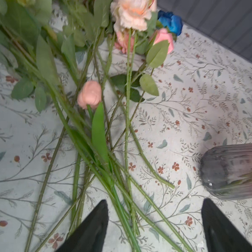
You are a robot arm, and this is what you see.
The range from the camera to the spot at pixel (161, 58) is 0.26 m.
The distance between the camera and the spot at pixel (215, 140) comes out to 0.32 m.
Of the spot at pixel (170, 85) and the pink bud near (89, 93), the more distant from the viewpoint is the spot at pixel (170, 85).
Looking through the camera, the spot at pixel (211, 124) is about 0.33 m away.
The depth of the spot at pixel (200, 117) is 0.33 m.
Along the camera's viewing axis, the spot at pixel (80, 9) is 0.29 m out.
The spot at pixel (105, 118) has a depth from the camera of 0.27 m.
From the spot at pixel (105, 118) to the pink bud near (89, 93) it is 0.06 m.
